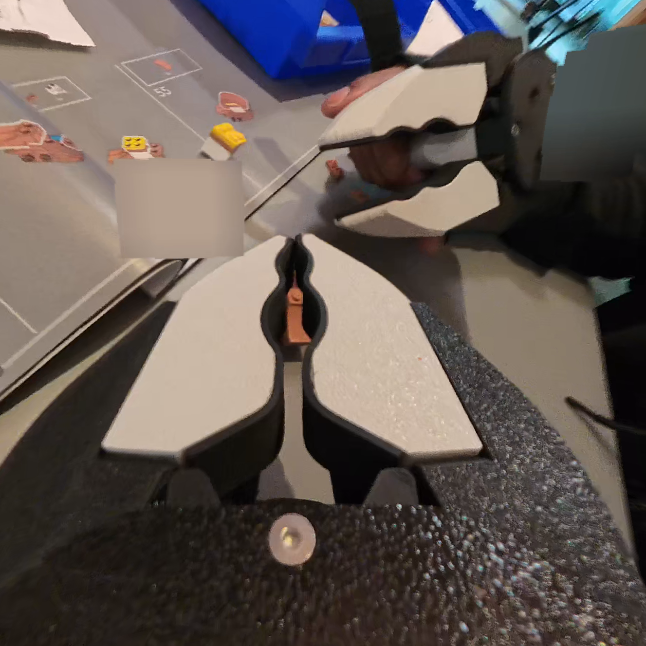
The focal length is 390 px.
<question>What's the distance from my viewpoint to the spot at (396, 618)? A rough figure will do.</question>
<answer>0.05 metres</answer>
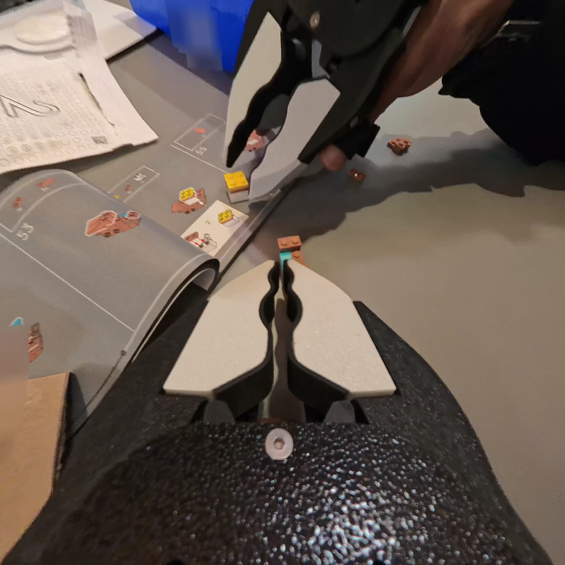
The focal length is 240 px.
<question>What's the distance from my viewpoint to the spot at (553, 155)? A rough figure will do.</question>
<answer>0.24 metres</answer>
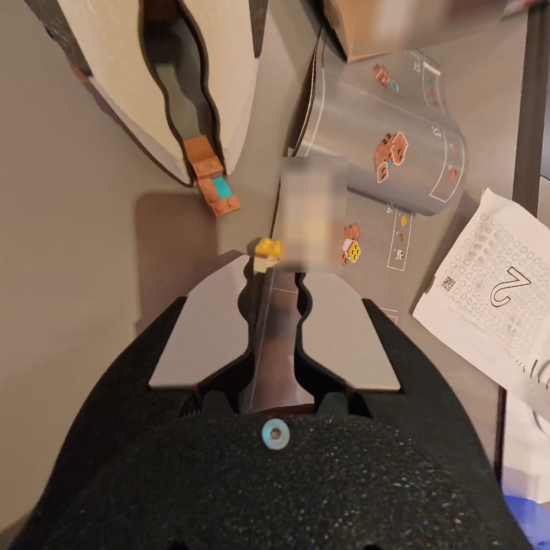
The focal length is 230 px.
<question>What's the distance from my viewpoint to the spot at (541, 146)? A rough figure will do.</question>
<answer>0.28 metres</answer>
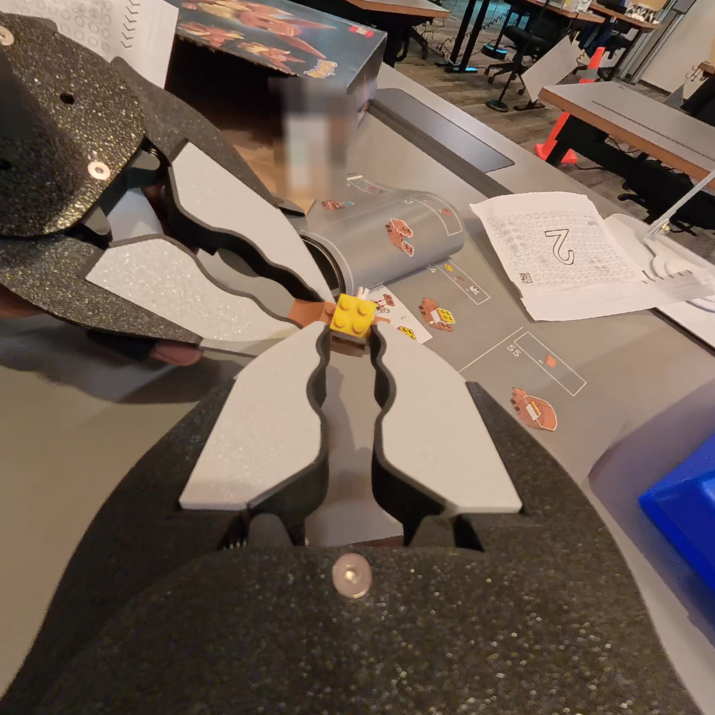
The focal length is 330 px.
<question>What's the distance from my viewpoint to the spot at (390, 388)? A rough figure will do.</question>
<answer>0.09 metres</answer>
